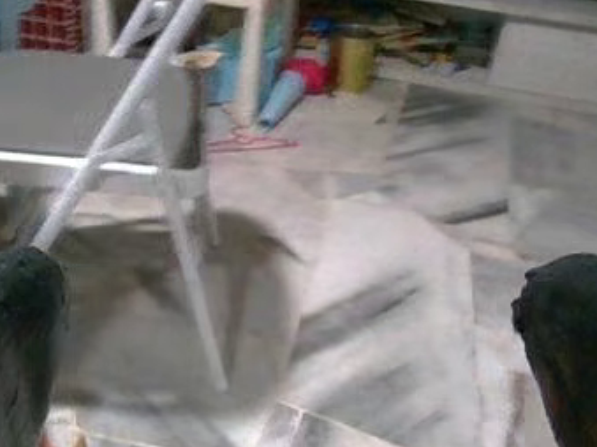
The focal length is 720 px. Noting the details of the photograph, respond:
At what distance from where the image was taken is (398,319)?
1.334 meters

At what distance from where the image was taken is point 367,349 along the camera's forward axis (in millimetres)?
1254

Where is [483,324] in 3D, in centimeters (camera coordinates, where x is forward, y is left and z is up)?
(135.1, -34.2, -19.0)

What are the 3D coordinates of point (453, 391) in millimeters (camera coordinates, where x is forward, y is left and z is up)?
(1195, -255, -280)

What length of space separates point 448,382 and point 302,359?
0.815ft

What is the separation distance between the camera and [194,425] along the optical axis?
1060 millimetres

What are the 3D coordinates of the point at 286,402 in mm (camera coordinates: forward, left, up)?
(1125, 21, -285)

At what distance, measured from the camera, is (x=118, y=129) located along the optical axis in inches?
33.34

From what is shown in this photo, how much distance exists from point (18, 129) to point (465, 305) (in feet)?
2.900

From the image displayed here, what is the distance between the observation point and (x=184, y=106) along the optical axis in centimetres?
106.8

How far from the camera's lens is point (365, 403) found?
114.5 cm

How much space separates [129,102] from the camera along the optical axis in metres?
0.829

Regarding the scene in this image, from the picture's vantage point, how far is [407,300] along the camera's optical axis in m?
1.388

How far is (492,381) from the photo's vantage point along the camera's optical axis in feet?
4.029
